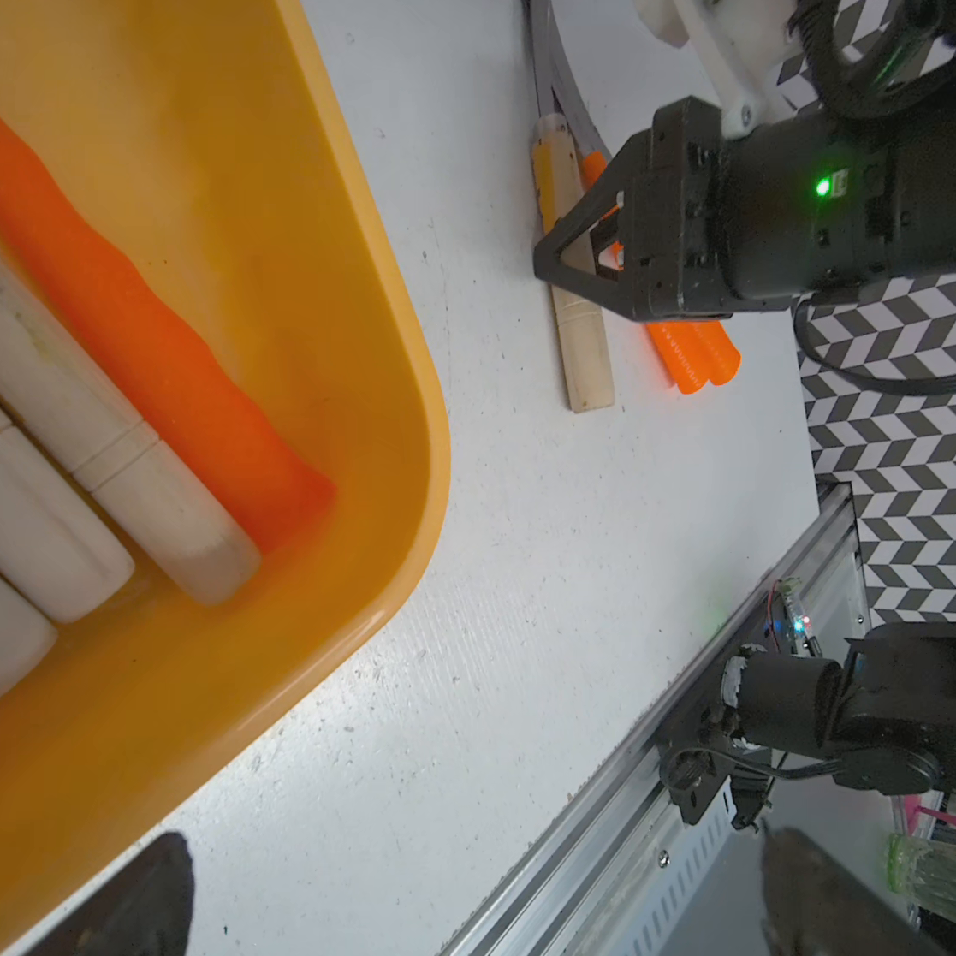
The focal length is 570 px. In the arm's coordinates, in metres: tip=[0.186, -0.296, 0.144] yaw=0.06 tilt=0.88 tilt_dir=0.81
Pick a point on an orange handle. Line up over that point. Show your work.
Orange handle: pixel (128, 329)
Spot straight below the gripper: (183, 699)
Error right in the picture ≈ -0.028 m
Error up in the picture ≈ 0.098 m
Picture right, in the arm's axes = (cos(yaw), sin(yaw)) = (cos(0.06), sin(0.06)) = (0.998, 0.060)
Picture up, in the arm's axes = (-sin(yaw), cos(yaw)) = (-0.060, 0.998)
Move = error right × picture right + error up × picture up = -0.028 × (0.998, 0.060) + 0.098 × (-0.060, 0.998) = (-0.034, 0.096) m
Target = tip + move = (0.186, -0.296) + (-0.034, 0.096) = (0.152, -0.200) m
Length of the move = √((-0.034)² + 0.096²) = 0.102 m
Already lined up (within 0.02 m)? 0.102 ≥ 0.02, so no
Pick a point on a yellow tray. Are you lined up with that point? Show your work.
Yellow tray: pixel (157, 80)
Spot straight below the gripper: (183, 699)
Error right in the picture ≈ -0.023 m
Error up in the picture ≈ 0.169 m
Picture right, in the arm's axes = (cos(yaw), sin(yaw)) = (cos(0.06), sin(0.06)) = (0.998, 0.060)
Picture up, in the arm's axes = (-sin(yaw), cos(yaw)) = (-0.060, 0.998)
Move = error right × picture right + error up × picture up = -0.023 × (0.998, 0.060) + 0.169 × (-0.060, 0.998) = (-0.033, 0.167) m
Target = tip + move = (0.186, -0.296) + (-0.033, 0.167) = (0.153, -0.129) m
Length of the move = √((-0.033)² + 0.167²) = 0.170 m
Lined up (within 0.02 m)? 0.170 ≥ 0.02, so no
